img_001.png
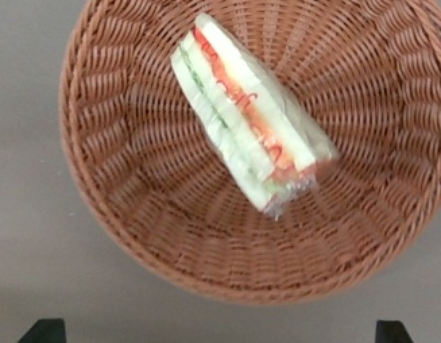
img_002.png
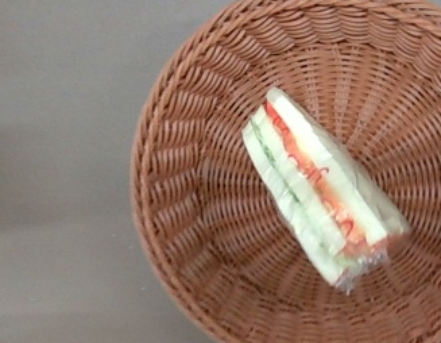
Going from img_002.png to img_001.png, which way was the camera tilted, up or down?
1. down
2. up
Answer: 1
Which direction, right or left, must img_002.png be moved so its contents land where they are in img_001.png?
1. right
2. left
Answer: 2
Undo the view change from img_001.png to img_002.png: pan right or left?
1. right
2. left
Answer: 1
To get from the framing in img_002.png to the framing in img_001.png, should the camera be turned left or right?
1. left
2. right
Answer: 2
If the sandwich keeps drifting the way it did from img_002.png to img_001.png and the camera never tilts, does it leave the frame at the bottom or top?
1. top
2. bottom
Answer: 1
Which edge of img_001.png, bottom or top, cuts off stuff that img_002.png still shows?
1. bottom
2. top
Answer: 2
